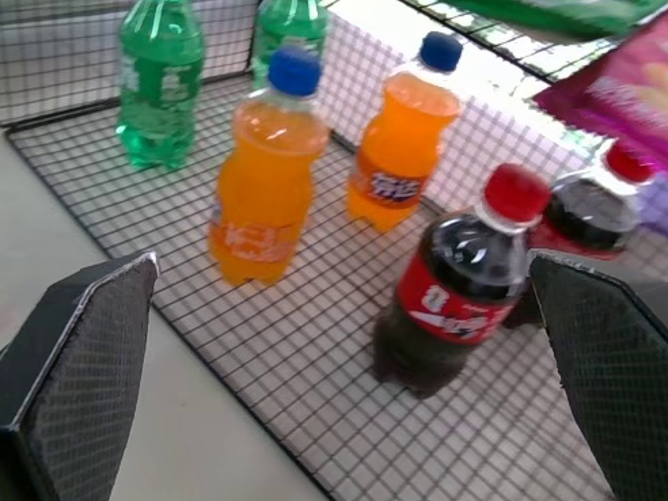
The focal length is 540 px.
<question>Do you think point (276, 440) or point (105, 272) is closer to the camera?</question>
<answer>Point (105, 272).</answer>
<question>Estimate the true distance between point (249, 250) and point (276, 440).</question>
<answer>11.4 centimetres.</answer>
<question>If I'm looking through this camera, how far away is point (414, 145)?</question>
<answer>39.2 centimetres.</answer>
<question>Compared with point (91, 424), is point (249, 250) farther from the camera? True or false?</question>
<answer>True.</answer>
<question>does point (186, 65) exceed 52 centimetres in distance from the camera
True or false?</question>
<answer>False.</answer>
<question>Work out how far point (299, 84) is from the camera's viewpoint.</question>
<answer>28.3 centimetres.</answer>
<question>Let me check the distance from point (105, 272) to point (91, 424).</question>
<answer>2.5 centimetres.</answer>
